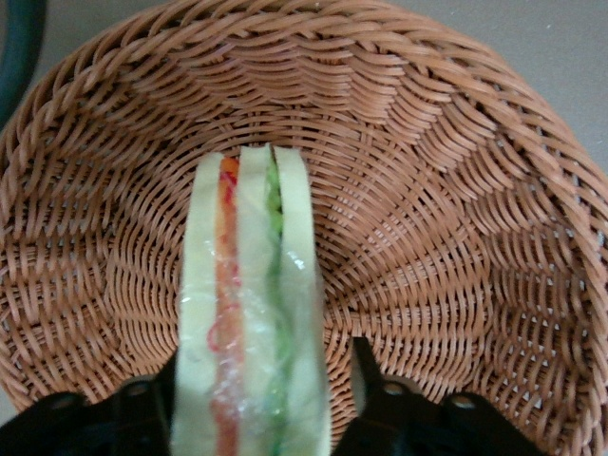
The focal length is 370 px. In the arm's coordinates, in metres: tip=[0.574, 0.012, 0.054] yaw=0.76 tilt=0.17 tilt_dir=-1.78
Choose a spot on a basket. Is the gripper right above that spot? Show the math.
Basket: pixel (456, 238)
Where the gripper would land: (279, 350)
Error right in the image ≈ 0.081 m
Error up in the image ≈ 0.043 m
Image right, in the arm's axes = (cos(yaw), sin(yaw)) = (cos(0.76), sin(0.76)) = (0.725, 0.689)
Image up, in the arm's axes = (-sin(yaw), cos(yaw)) = (-0.689, 0.725)
Move = error right * image right + error up * image up = 0.081 * (0.725, 0.689) + 0.043 * (-0.689, 0.725) = (0.029, 0.087) m
New position = tip + move = (0.574, 0.012) + (0.029, 0.087) = (0.603, 0.099) m
Distance to move = sqrt(0.029^2 + 0.087^2) = 0.092 m
Lined up (within 0.02 m)? 0.092 >= 0.02, so no
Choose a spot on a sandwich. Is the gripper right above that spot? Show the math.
Sandwich: pixel (249, 314)
Where the gripper would land: (279, 350)
Error right in the image ≈ -0.004 m
Error up in the image ≈ 0.032 m
Image right, in the arm's axes = (cos(yaw), sin(yaw)) = (cos(0.76), sin(0.76)) = (0.725, 0.689)
Image up, in the arm's axes = (-sin(yaw), cos(yaw)) = (-0.689, 0.725)
Move = error right * image right + error up * image up = -0.004 * (0.725, 0.689) + 0.032 * (-0.689, 0.725) = (-0.025, 0.020) m
New position = tip + move = (0.574, 0.012) + (-0.025, 0.020) = (0.549, 0.032) m
Distance to move = sqrt((-0.025)^2 + 0.020^2) = 0.032 m
Lined up (within 0.02 m)? 0.032 >= 0.02, so no
